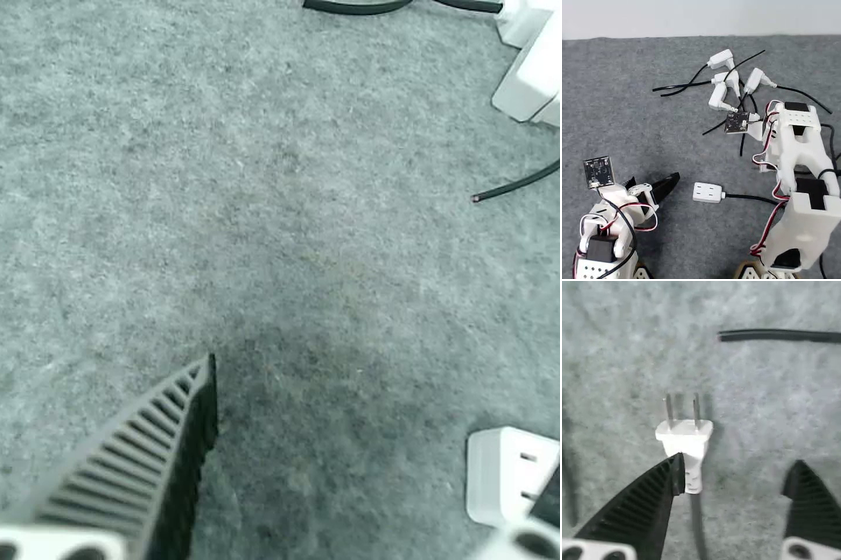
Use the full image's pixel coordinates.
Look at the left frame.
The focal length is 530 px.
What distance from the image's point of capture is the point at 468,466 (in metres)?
0.182

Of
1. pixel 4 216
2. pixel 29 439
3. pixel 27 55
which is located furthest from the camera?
pixel 27 55

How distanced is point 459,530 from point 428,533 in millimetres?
11

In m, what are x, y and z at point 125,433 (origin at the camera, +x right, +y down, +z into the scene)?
(-0.028, 0.028, 0.096)

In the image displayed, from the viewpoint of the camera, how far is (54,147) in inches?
7.30

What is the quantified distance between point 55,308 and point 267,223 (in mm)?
81

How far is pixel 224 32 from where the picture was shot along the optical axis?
0.770 feet

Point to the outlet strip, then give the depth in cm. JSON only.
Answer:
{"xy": [506, 473], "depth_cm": 16.6}

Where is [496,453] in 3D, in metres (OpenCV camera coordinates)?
(0.070, 0.056, 0.171)

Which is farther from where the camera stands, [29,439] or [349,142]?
[349,142]

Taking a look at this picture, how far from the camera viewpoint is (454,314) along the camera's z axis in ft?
0.684

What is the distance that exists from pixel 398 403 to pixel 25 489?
120 millimetres

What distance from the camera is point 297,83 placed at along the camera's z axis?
0.235m

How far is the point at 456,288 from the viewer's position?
214 mm

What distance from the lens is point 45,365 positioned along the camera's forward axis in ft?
0.509

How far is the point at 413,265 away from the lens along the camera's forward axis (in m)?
0.212

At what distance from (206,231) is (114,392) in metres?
0.065

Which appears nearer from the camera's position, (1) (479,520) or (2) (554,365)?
(1) (479,520)
